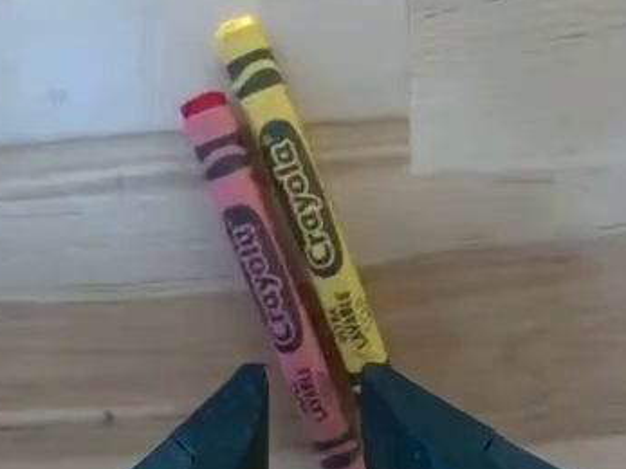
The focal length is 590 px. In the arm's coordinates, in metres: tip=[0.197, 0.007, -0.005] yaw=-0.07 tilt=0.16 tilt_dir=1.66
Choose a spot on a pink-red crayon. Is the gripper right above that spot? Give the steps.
Pink-red crayon: at (211, 123)
Going straight down, the gripper lands at: (318, 387)
Gap right in the picture ≈ -0.019 m
Gap up in the picture ≈ 0.049 m
Picture right, in the arm's axes = (cos(yaw), sin(yaw)) = (cos(-0.07), sin(-0.07)) = (0.998, -0.070)
Picture up, in the arm's axes = (-sin(yaw), cos(yaw)) = (0.070, 0.998)
Move = gap right × picture right + gap up × picture up = -0.019 × (0.998, -0.070) + 0.049 × (0.070, 0.998) = (-0.016, 0.050) m
Goal = tip + move = (0.197, 0.007) + (-0.016, 0.050) = (0.181, 0.057) m
Distance to move = √((-0.016)² + 0.050²) = 0.052 m
Lined up (within 0.02 m)? 0.052 ≥ 0.02, so no
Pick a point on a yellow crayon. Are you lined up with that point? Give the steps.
Yellow crayon: at (244, 45)
Going straight down, the gripper lands at: (318, 387)
Gap right in the picture ≈ -0.013 m
Gap up in the picture ≈ 0.062 m
Picture right, in the arm's axes = (cos(yaw), sin(yaw)) = (cos(-0.07), sin(-0.07)) = (0.998, -0.070)
Picture up, in the arm's axes = (-sin(yaw), cos(yaw)) = (0.070, 0.998)
Move = gap right × picture right + gap up × picture up = -0.013 × (0.998, -0.070) + 0.062 × (0.070, 0.998) = (-0.009, 0.063) m
Goal = tip + move = (0.197, 0.007) + (-0.009, 0.063) = (0.188, 0.070) m
Distance to move = √((-0.009)² + 0.063²) = 0.064 m
Lined up (within 0.02 m)? 0.064 ≥ 0.02, so no
